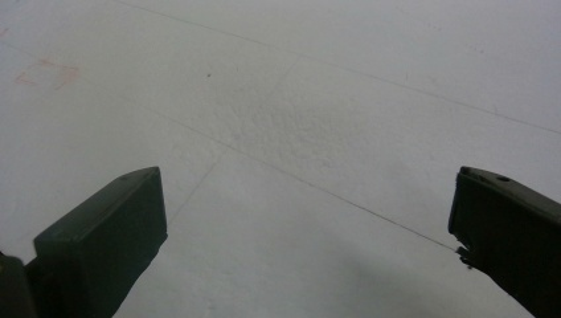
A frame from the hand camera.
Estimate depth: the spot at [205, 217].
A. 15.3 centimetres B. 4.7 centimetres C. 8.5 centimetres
A. 15.3 centimetres
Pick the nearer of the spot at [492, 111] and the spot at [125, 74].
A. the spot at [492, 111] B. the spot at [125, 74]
A. the spot at [492, 111]
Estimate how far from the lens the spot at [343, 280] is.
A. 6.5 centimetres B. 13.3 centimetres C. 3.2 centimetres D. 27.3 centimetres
B. 13.3 centimetres
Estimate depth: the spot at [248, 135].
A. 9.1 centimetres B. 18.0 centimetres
B. 18.0 centimetres
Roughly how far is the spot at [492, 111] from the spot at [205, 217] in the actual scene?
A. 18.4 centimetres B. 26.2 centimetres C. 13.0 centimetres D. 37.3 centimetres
A. 18.4 centimetres
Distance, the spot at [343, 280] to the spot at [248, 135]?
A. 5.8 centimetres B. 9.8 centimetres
B. 9.8 centimetres
